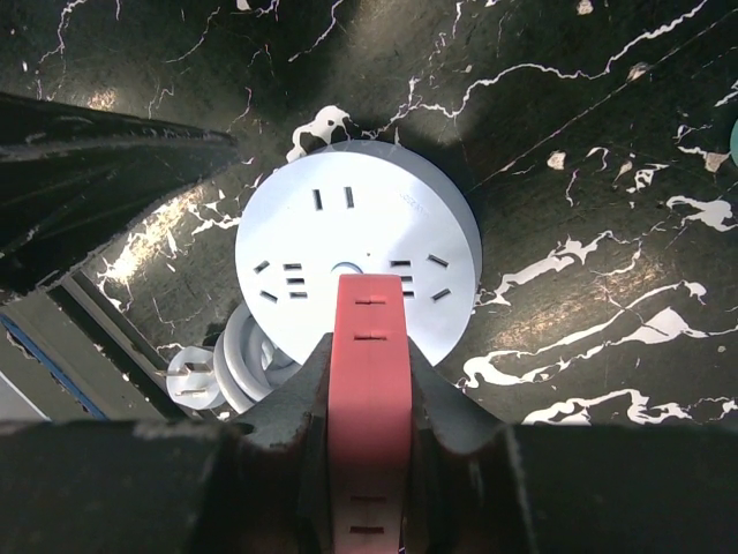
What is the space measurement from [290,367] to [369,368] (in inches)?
6.64

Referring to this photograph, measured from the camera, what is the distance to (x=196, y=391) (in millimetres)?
249

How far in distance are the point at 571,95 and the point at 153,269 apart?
228 mm

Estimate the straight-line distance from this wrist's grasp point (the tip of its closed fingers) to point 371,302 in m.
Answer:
0.04

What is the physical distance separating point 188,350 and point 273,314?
0.09 metres

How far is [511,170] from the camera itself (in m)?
0.17

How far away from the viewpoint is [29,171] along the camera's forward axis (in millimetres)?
111

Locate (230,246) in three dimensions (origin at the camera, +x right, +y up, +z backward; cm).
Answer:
(-7.4, 1.8, -23.3)

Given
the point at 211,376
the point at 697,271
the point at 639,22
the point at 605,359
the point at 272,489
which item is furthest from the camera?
the point at 211,376

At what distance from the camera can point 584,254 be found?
6.96 inches

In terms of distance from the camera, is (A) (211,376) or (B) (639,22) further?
(A) (211,376)

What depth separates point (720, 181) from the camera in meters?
0.15

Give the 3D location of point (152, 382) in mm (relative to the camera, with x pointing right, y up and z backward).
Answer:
(-154, -70, -314)

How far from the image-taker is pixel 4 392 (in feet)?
1.24

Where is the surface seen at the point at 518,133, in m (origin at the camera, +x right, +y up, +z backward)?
(0.053, 0.055, -0.165)

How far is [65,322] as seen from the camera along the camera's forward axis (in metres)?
0.31

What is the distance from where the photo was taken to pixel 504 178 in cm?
17.4

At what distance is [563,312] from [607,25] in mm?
106

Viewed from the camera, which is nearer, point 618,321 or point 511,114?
point 511,114

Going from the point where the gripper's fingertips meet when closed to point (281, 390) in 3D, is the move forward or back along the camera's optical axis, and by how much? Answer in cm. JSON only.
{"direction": "back", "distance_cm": 5.5}

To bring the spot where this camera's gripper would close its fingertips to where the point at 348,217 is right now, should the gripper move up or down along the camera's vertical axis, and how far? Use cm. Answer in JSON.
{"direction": "up", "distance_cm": 4.3}

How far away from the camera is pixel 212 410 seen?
300mm

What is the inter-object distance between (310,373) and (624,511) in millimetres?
80

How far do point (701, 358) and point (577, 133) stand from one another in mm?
104

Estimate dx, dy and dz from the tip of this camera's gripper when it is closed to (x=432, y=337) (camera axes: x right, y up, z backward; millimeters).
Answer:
(25, -3, -31)

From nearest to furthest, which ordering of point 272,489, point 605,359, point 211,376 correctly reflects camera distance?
point 272,489
point 605,359
point 211,376
